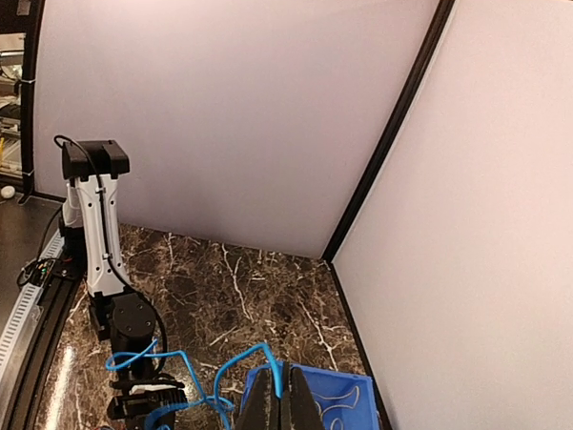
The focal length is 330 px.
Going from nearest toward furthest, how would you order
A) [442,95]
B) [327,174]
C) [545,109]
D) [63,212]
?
1. [545,109]
2. [63,212]
3. [442,95]
4. [327,174]

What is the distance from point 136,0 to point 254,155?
520mm

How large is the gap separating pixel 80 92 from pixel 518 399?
3.764 feet

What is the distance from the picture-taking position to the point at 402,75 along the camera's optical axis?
82.4cm

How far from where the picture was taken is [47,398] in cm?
40.8

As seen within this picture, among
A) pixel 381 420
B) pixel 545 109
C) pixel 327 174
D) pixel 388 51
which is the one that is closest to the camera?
pixel 545 109

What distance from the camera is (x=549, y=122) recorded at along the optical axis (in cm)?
42.4

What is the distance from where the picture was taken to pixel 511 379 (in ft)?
1.33

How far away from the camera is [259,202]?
973 millimetres

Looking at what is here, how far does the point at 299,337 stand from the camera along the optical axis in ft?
2.51

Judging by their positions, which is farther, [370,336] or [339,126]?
[339,126]

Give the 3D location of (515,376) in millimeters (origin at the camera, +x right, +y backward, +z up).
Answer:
(378, -402, -263)

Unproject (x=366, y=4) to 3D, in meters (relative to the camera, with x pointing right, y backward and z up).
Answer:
(0.206, -0.694, 0.532)

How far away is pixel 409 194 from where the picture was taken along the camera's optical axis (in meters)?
0.80

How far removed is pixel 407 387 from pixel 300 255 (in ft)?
1.95

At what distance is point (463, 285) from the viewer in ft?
1.86

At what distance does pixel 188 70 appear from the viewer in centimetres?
72.7

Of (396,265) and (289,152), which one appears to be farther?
(289,152)

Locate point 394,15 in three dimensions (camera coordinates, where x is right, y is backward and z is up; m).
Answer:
(0.286, -0.720, 0.523)

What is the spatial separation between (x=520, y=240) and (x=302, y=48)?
0.65 m

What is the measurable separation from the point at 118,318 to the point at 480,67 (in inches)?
32.59

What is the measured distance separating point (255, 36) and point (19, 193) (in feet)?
2.75

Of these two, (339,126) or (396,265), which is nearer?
(396,265)
